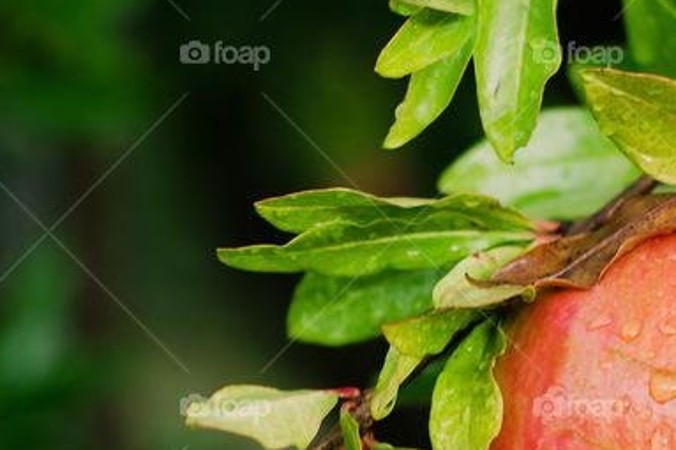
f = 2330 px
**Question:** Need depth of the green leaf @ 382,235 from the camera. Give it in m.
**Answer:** 0.391 meters, roughly.

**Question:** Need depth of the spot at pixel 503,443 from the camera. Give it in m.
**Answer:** 0.372 meters, roughly.

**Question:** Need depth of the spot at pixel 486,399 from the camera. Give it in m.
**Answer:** 0.366 meters, roughly.

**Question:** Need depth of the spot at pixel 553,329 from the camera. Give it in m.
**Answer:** 0.369 meters, roughly.

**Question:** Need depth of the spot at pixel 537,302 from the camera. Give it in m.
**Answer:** 0.378 meters, roughly.

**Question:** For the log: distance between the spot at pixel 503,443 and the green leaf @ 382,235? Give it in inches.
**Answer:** approx 1.7 inches

